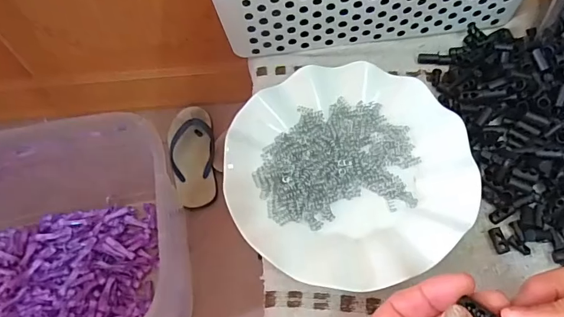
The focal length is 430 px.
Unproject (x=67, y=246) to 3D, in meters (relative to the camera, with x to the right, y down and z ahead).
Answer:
(-0.380, 0.156, 0.798)

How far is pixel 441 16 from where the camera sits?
37.4 cm

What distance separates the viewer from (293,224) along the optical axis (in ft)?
1.029

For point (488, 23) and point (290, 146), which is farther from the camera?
point (488, 23)

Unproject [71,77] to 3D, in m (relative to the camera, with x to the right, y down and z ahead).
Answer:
(-0.422, -0.164, 0.903)

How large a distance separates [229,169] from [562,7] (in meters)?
0.289

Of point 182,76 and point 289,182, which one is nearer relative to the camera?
point 289,182

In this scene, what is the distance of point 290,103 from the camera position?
0.359m

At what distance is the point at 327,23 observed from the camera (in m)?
0.368

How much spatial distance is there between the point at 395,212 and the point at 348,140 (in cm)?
6.9

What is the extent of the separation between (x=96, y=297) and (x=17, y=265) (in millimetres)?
150

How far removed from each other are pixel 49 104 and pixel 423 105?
33.90 inches

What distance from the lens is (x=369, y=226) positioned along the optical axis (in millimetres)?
313

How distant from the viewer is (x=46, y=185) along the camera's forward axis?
0.887 metres

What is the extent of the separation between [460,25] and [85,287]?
72.0 centimetres

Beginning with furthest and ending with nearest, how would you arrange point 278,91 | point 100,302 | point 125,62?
1. point 125,62
2. point 100,302
3. point 278,91

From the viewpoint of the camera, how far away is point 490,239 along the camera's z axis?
30.3cm

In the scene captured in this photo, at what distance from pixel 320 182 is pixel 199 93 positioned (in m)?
0.691

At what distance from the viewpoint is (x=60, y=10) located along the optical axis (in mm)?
762

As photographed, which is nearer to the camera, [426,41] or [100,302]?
[426,41]

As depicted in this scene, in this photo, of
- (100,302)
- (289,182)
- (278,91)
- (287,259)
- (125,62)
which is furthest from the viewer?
(125,62)

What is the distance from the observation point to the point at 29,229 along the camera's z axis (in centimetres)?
83.7

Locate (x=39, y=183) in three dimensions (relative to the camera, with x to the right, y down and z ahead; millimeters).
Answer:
(-476, 49, 888)
